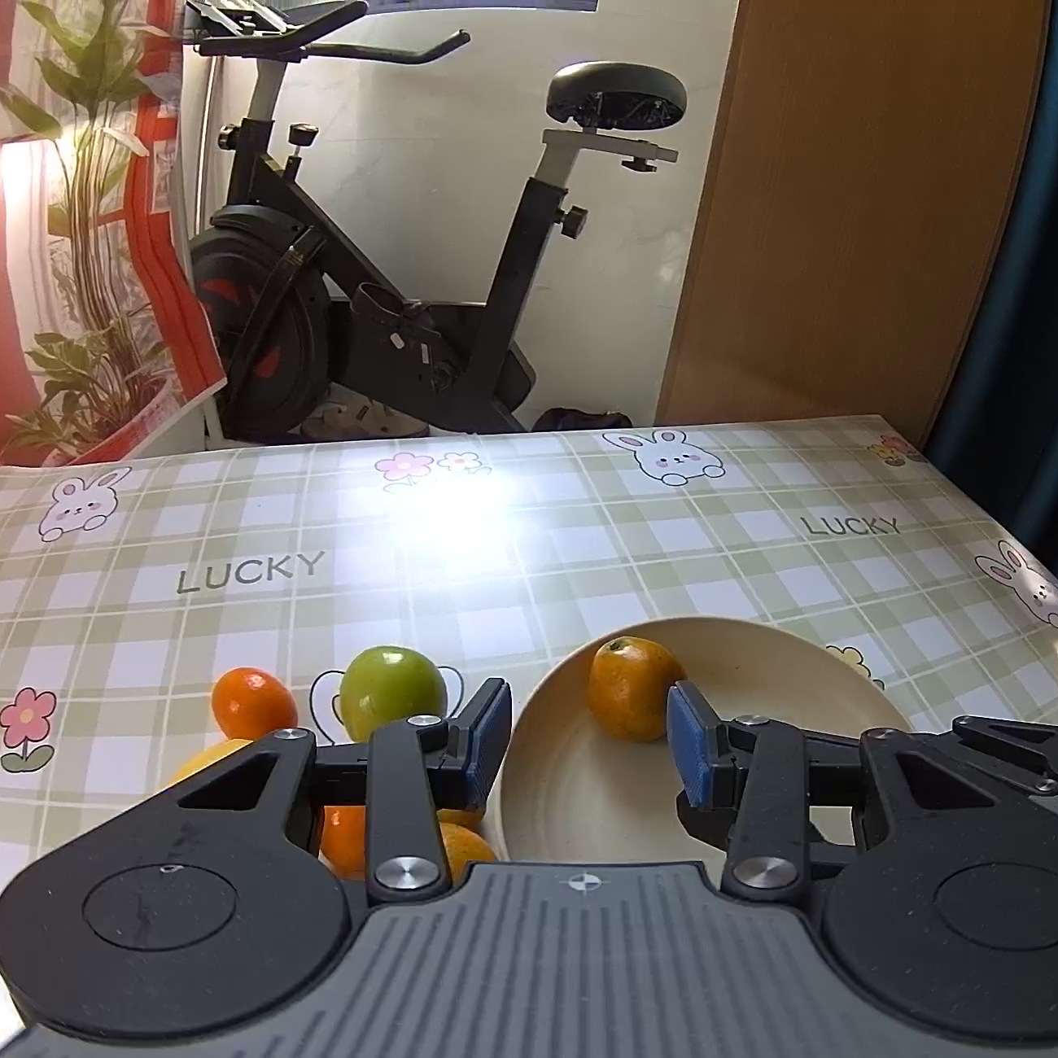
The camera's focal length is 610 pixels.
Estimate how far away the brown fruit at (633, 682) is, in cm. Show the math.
Physical span ≈ 4.3 cm
Endpoints: (614, 736), (648, 640)
Span in the image = √((648 - 614)² + (736 - 640)²) = 102 px
Distance = focal length × physical span / span in the image = 610 × 4.3 / 102 = 25.7 cm
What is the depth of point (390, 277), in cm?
121.4
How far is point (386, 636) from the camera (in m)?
0.294
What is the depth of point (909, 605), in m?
0.361
